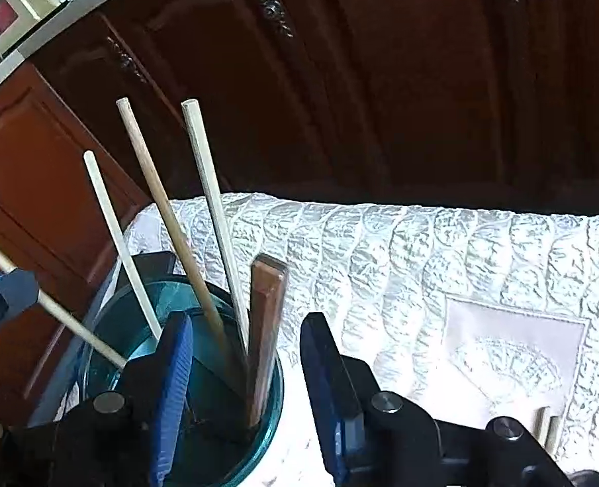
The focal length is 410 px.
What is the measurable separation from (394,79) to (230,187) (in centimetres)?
60.9

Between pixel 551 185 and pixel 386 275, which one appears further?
pixel 551 185

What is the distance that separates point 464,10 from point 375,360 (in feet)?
1.782

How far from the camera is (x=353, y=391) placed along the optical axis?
0.092 metres

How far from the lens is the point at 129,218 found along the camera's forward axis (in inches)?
51.44

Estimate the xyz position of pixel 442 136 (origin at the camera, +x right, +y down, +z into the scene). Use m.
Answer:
(0.289, -0.205, 0.757)

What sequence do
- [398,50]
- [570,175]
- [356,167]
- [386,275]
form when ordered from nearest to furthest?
1. [386,275]
2. [398,50]
3. [570,175]
4. [356,167]

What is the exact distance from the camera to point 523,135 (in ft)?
2.219

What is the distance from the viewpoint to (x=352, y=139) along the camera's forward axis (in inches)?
33.30

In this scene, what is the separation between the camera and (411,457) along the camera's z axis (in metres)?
0.068

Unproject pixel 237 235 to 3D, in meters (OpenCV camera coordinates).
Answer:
(-0.054, -0.007, 0.352)

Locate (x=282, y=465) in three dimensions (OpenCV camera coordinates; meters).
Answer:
(-0.005, 0.116, 0.191)

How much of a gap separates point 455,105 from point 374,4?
237 millimetres

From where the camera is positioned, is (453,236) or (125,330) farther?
(453,236)

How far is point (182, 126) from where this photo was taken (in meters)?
0.969

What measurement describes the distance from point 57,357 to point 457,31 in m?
1.347

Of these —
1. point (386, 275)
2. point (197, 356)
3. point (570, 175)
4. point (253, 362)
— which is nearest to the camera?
point (253, 362)

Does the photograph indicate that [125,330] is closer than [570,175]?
Yes

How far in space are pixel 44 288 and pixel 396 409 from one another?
4.038 feet

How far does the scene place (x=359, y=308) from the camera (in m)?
0.296

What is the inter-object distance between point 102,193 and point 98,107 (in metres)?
0.984

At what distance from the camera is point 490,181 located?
0.804 metres

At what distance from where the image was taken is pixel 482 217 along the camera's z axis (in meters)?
0.261
